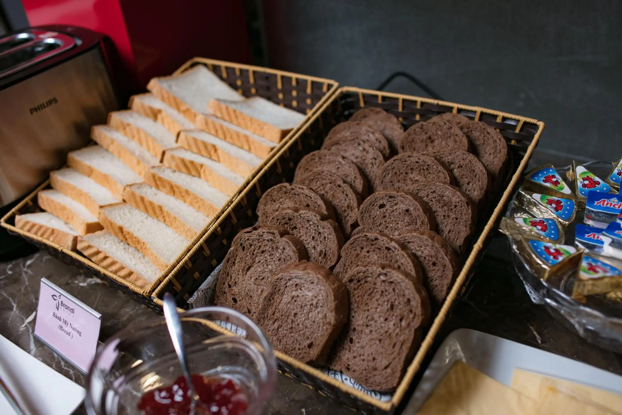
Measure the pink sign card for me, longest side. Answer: 3.6 inches.
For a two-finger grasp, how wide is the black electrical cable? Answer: 0.3 inches.
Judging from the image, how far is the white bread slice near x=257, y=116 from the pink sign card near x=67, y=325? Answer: 13.4 inches.
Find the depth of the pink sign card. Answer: 22.7 inches.
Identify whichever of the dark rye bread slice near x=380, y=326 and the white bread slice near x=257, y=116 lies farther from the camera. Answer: The white bread slice.
